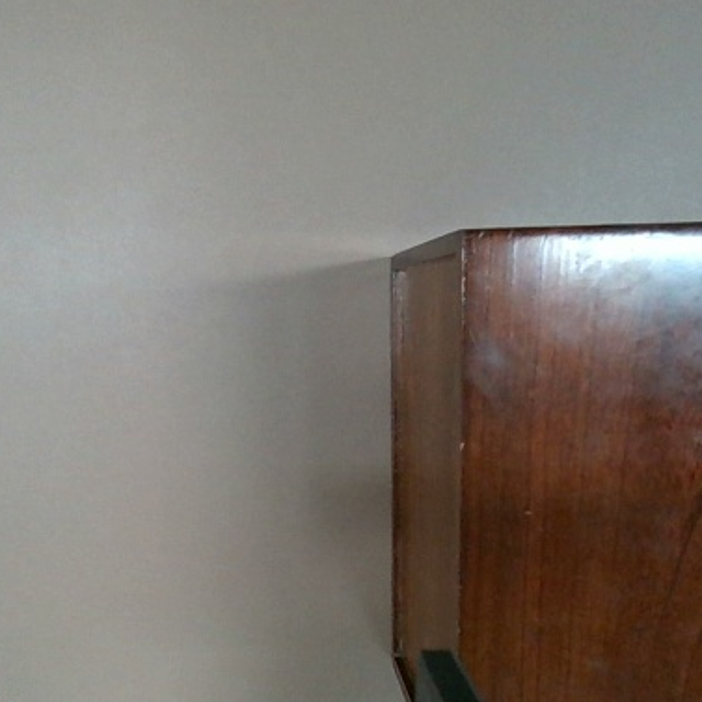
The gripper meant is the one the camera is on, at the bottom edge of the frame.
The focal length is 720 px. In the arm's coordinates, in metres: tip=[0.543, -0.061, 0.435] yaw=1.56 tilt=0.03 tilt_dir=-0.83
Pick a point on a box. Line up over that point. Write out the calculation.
Box: at (635, 503)
Where the gripper would land: (250, 432)
Offset right in the picture ≈ 0.215 m
Offset up in the picture ≈ -0.014 m
Picture right, in the arm's axes = (cos(yaw), sin(yaw)) = (cos(1.56), sin(1.56)) = (0.011, 1.000)
Picture up, in the arm's axes = (-sin(yaw), cos(yaw)) = (-1.000, 0.011)
Move = offset right × picture right + offset up × picture up = 0.215 × (0.011, 1.000) + (-0.014) × (-1.000, 0.011) = (0.016, 0.215) m
New position = tip + move = (0.543, -0.061) + (0.016, 0.215) = (0.559, 0.154) m
Distance to move = √(0.016² + 0.215²) = 0.216 m
Already lined up (within 0.02 m)? 0.216 ≥ 0.02, so no
